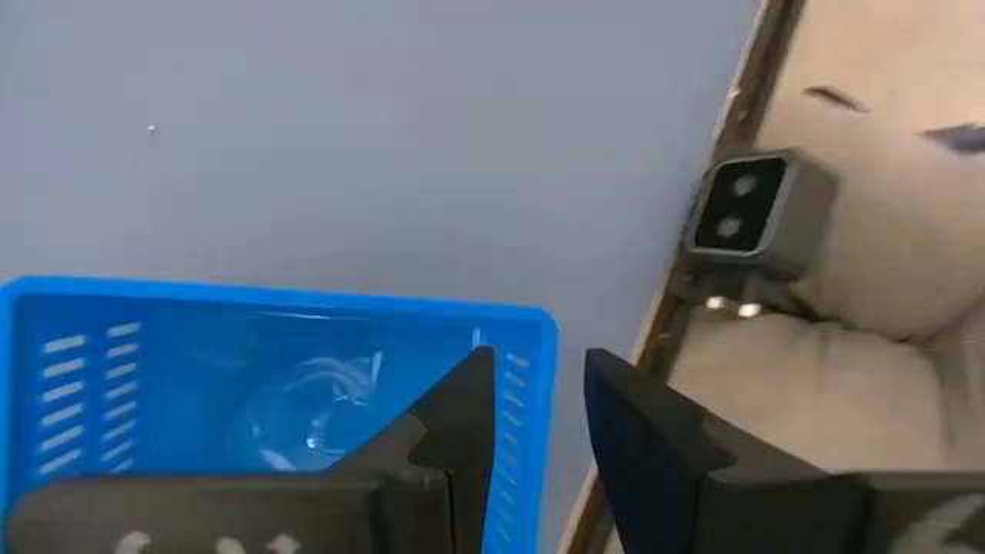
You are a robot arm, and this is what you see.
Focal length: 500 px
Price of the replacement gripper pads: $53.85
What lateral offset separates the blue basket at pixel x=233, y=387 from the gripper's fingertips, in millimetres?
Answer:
left by 112mm
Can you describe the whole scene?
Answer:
A blue plastic basket with slotted sides sits on a plain grey surface, with something clear and shiny inside it. Two dark gripper fingers come in from the bottom of the view. On the right, past the brown edge of the surface, there is a grey boxy device with a black face in front of beige cushions.
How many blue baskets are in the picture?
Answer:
Just one
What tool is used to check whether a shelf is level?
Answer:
A spirit level
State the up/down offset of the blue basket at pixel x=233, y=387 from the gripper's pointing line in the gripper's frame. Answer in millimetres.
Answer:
down by 48mm
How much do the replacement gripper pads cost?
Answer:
The replacement gripper pads cost $53.85.
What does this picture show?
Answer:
Dark gripper jaws reach over a grey surface with a blue plastic basket on it, next to beige cushioned seating.
